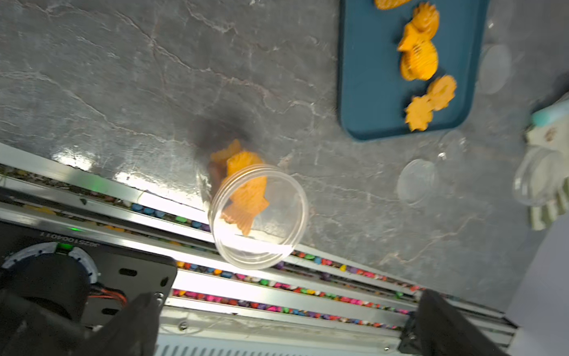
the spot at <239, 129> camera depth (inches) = 10.6
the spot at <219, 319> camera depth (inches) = 12.8
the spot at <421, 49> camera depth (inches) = 11.8
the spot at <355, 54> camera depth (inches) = 11.5
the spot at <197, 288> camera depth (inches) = 12.1
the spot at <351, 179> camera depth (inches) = 13.6
